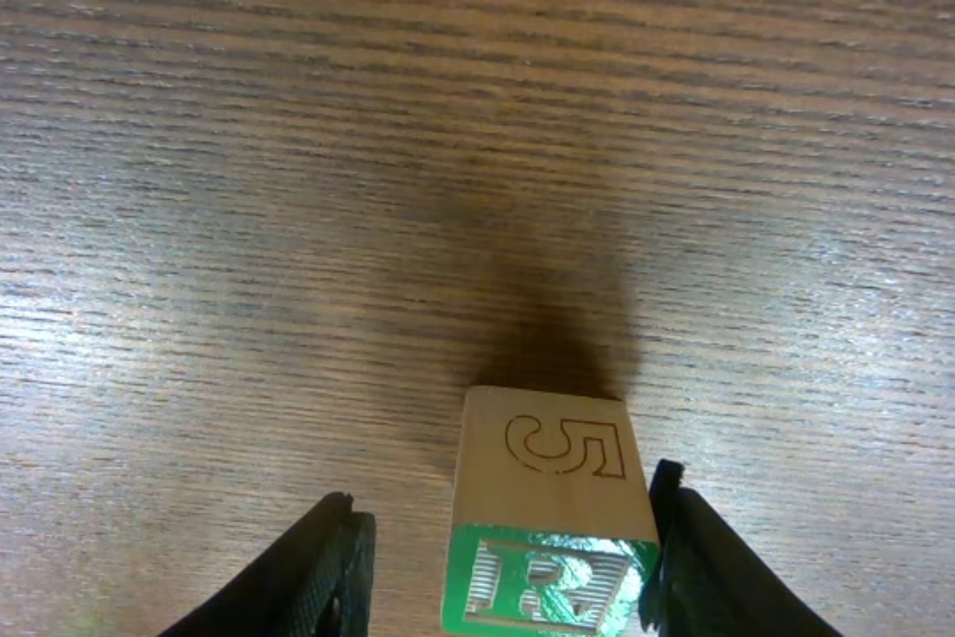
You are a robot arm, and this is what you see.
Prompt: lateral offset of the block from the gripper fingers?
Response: Relative to the jaws, the side-to-side position of the block is 1.1 cm right.

